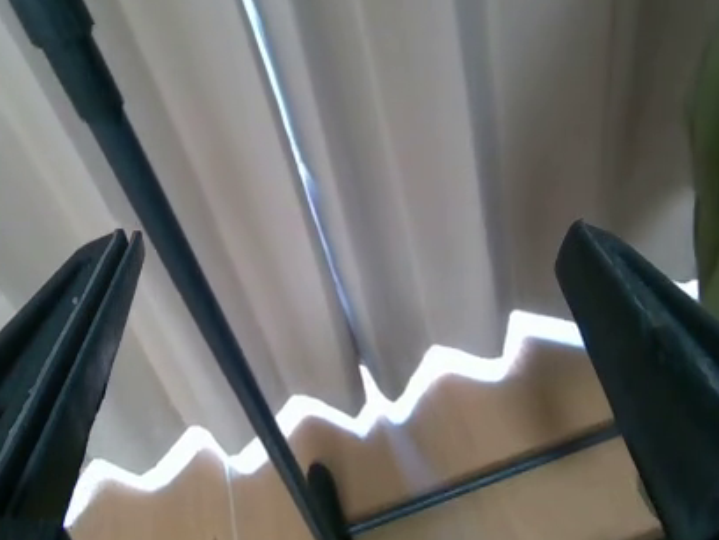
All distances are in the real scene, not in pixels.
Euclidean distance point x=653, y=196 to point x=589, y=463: 15.1 in
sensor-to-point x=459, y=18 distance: 22.1 in
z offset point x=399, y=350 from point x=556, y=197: 4.5 in
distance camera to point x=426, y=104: 23.9 in
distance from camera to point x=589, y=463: 33.3 in
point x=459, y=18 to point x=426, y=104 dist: 3.5 in
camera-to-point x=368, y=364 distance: 33.4 in
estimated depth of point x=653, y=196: 31.0 in
